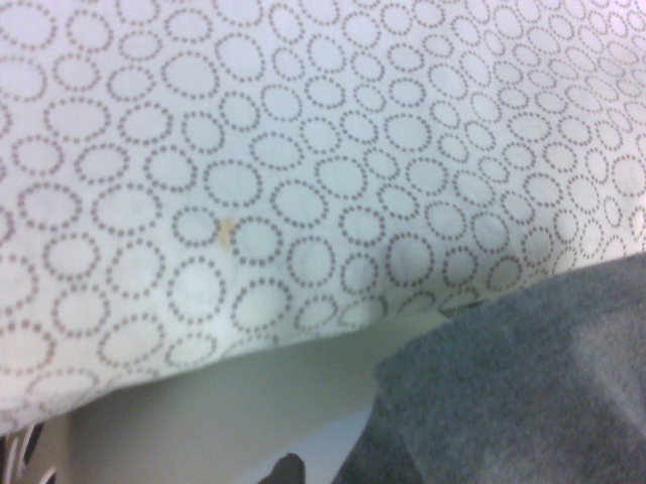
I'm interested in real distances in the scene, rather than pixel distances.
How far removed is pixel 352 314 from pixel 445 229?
0.038 metres

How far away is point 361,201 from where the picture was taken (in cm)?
17.2

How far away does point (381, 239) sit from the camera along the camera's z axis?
0.559 feet

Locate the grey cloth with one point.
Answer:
(525, 389)

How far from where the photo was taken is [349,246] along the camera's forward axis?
16.7 centimetres

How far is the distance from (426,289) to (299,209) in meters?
0.045

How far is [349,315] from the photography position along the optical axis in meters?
0.170

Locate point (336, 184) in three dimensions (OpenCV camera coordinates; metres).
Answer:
(0.003, -0.015, 0.172)

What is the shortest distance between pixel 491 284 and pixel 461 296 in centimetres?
1.1

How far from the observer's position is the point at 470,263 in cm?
18.2

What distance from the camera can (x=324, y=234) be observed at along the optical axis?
165mm

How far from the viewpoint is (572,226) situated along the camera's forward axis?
0.204 m

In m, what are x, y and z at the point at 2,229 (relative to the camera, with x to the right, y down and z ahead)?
(-0.071, -0.002, 0.136)

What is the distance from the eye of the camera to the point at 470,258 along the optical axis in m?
0.182
